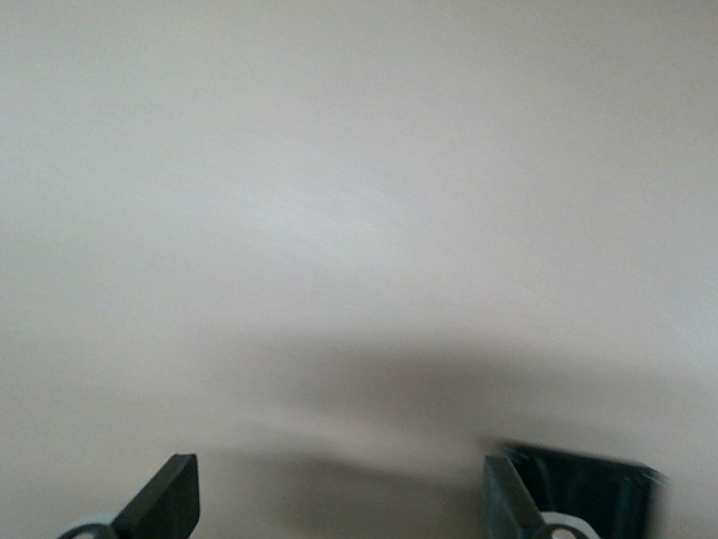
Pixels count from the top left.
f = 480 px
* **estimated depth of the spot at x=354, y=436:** 22.5 cm.
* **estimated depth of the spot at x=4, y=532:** 23.3 cm.
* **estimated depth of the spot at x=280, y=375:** 22.8 cm.
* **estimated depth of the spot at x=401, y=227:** 22.6 cm.
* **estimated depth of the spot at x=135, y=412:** 23.1 cm.
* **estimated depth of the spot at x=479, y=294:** 22.4 cm.
